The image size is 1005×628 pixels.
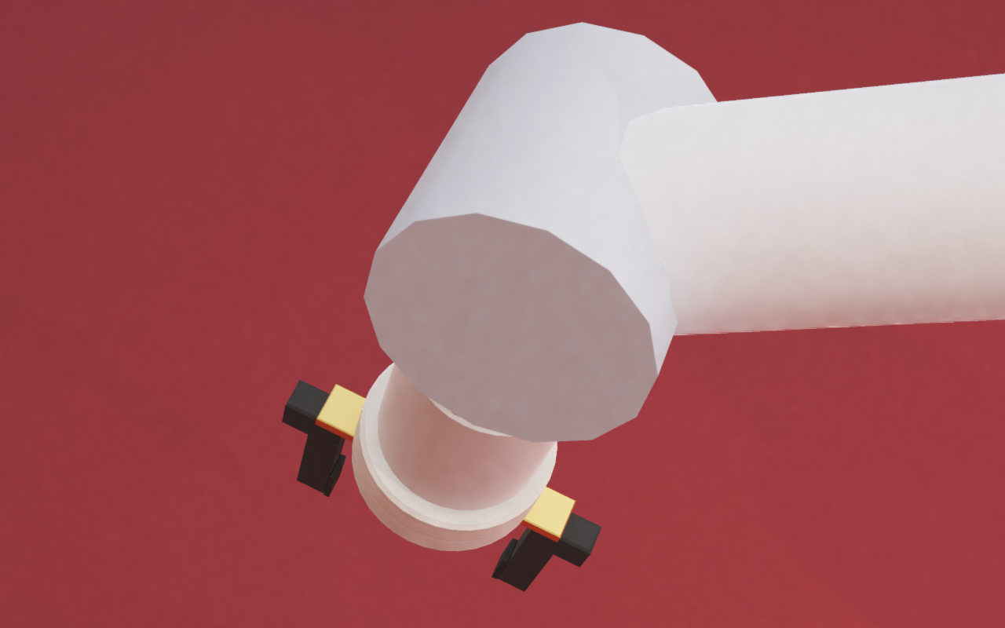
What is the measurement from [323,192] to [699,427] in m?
0.291

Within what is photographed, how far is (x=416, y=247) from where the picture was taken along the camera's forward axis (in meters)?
0.357

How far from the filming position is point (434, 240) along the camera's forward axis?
353mm

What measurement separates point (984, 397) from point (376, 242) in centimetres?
36.3

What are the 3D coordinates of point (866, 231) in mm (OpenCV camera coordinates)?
(85, -19, 342)

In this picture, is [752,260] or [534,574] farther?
[534,574]

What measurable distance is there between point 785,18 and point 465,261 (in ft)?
2.526

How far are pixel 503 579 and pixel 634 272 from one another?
0.927 ft

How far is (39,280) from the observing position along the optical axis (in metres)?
0.858

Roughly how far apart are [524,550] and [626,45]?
24.3 cm

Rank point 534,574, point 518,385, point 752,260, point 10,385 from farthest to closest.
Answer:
point 10,385 > point 534,574 > point 518,385 > point 752,260

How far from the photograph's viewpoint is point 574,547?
546 mm

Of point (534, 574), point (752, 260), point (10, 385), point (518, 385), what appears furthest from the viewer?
point (10, 385)

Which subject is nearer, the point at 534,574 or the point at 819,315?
the point at 819,315

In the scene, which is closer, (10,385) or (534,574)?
(534,574)

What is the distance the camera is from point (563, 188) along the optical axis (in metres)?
0.349

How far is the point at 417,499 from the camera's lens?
50.5 cm

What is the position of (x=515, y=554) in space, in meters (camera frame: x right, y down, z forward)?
(0.005, 0.095, 0.576)

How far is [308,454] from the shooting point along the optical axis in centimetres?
57.8

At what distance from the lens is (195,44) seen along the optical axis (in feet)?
3.381

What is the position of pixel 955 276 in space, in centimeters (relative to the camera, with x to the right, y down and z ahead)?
(10.6, -0.9, 34.1)

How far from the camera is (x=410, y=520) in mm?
508

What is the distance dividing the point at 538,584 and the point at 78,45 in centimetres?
54.9
